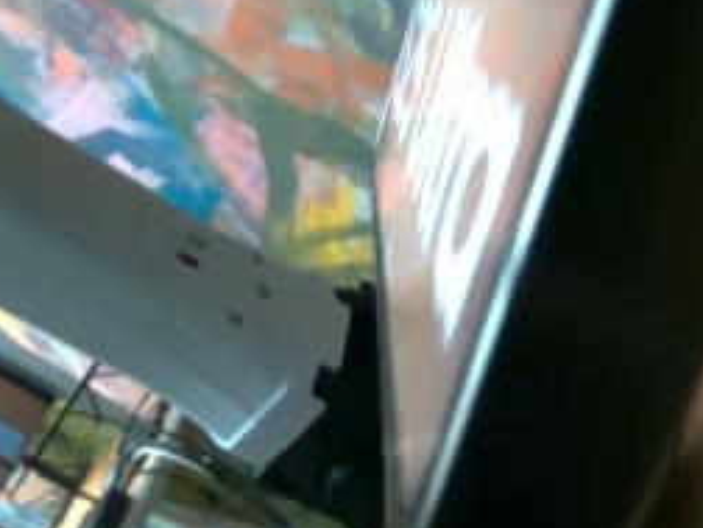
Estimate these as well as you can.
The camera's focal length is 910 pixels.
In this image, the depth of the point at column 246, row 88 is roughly 111.2 centimeters.
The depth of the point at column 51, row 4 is 112.2 centimeters.
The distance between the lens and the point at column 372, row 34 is 97.5 centimeters.
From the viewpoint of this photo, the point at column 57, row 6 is 112.3 centimeters away.
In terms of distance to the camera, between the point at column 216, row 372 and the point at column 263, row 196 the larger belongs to the point at column 263, row 196.
